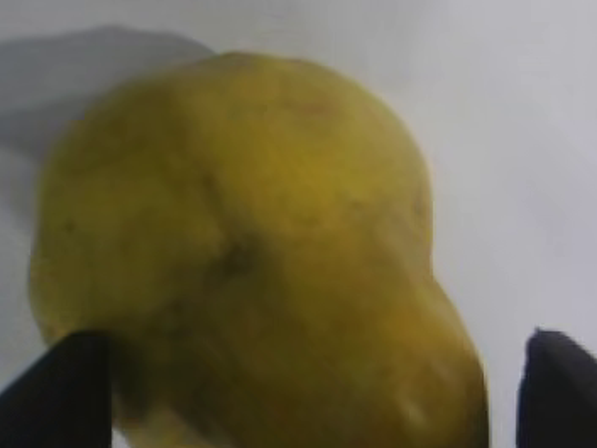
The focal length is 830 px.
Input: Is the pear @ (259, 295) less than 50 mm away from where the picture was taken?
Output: No.
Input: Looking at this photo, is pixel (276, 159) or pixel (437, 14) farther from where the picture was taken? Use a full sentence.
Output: Of pixel (276, 159) and pixel (437, 14), the one with the larger depth is pixel (437, 14).
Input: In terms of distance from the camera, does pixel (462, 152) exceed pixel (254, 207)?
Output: Yes.
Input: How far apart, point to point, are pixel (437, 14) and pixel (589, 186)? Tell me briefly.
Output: Straight-line distance, pixel (437, 14) to pixel (589, 186): 57 mm.
